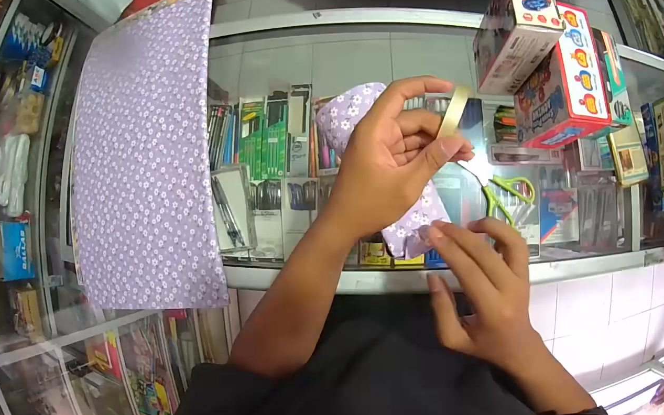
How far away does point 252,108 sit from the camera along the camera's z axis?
0.609 m

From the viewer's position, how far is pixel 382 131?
0.239 metres

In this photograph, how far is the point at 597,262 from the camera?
32.0cm

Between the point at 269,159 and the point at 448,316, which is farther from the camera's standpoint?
the point at 269,159

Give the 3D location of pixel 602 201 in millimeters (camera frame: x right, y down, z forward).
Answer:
(543, -7, 481)

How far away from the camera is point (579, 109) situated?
22.0 cm

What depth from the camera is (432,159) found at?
24.3 cm

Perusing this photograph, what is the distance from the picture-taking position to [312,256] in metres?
0.283

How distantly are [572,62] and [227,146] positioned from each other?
0.597 metres

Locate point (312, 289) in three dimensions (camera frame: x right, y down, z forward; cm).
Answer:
(-2.0, 7.8, 30.3)

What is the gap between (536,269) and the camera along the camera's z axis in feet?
1.103

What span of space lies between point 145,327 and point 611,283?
212.8 cm

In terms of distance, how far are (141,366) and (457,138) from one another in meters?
1.178

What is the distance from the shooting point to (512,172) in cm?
53.1

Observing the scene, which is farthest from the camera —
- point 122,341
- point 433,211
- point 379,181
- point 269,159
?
point 122,341

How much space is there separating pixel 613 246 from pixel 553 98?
1.596 ft

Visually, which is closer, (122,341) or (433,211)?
(433,211)

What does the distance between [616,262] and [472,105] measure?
1.253 feet

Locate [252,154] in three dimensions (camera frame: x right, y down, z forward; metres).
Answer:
(-0.157, -0.101, 0.608)

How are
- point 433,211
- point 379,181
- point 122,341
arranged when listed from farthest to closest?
point 122,341 > point 433,211 > point 379,181

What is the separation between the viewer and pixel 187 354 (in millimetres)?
1289

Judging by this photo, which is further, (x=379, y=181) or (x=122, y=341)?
(x=122, y=341)

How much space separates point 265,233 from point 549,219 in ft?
1.748
